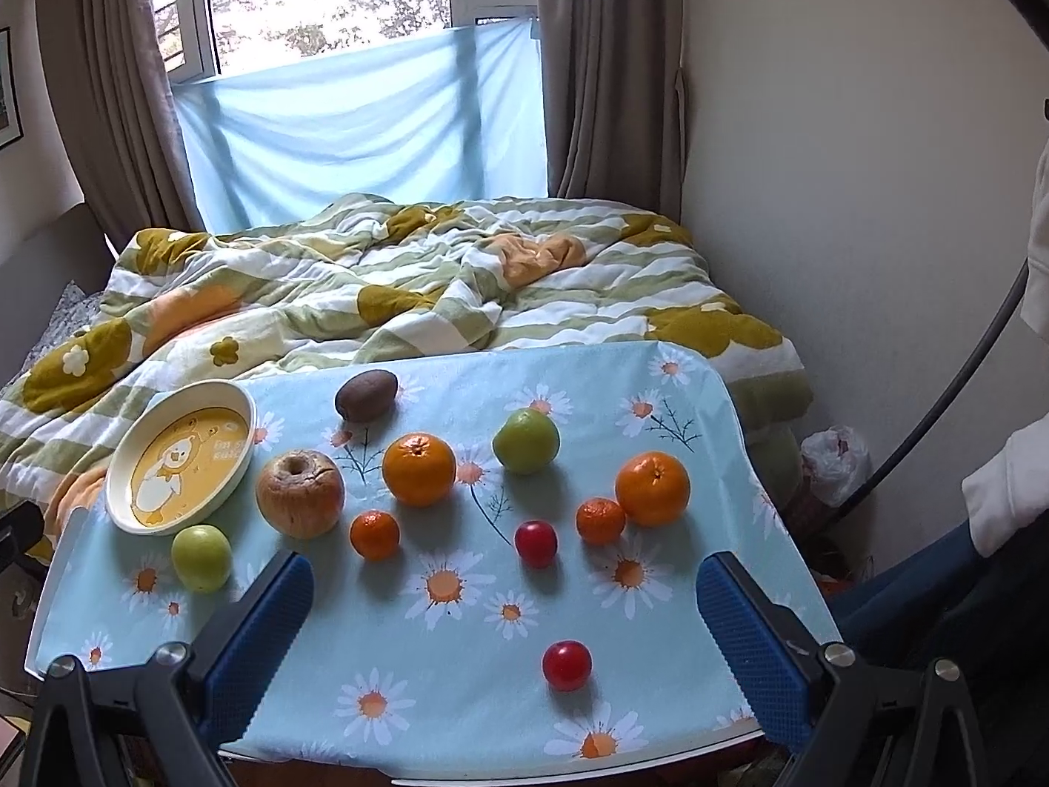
Cropping away the upper part of the picture bit by bit, which of the green apple at [201, 558] or the kiwi is the last to remain?
The green apple.
If you ran a tape measure from the lens to each object, which of the green apple at [201, 558] or the kiwi would give the smaller reading?
The green apple.
If a sensor reports each object's distance from the lens in meters, which reading would be lower, the green apple at [201, 558] or the kiwi?
The green apple.
If someone said the green apple at [201, 558] is to the right of the kiwi in this photo, would they be wrong?
Yes.
Moving the kiwi away from the photo's centre by pushing: which side is the pusher on, right or left?
Right.
